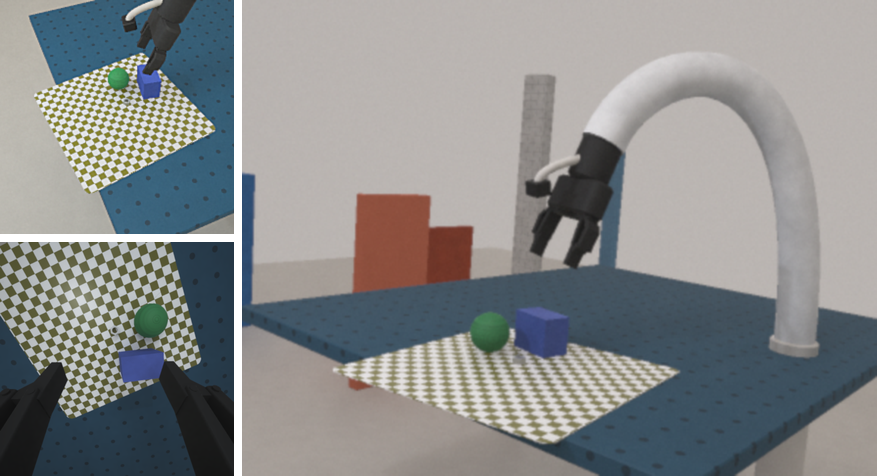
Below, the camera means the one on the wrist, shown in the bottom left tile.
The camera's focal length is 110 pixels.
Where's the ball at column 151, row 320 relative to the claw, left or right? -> Right.
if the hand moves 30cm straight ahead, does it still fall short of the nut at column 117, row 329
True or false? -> False.
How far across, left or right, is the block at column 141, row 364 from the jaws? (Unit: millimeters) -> Right: 52mm.
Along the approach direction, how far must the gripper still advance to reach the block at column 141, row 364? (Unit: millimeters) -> 88mm.
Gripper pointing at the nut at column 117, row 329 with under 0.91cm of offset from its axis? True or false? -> False.
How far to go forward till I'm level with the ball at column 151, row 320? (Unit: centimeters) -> 12cm.
